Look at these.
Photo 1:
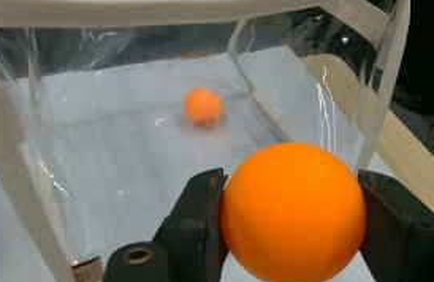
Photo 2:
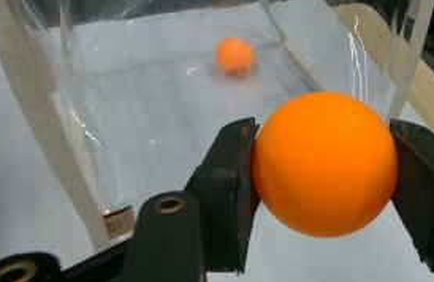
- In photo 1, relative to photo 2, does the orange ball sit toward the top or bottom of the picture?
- bottom
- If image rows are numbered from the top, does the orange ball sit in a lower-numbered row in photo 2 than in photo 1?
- yes
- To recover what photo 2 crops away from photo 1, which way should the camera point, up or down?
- up
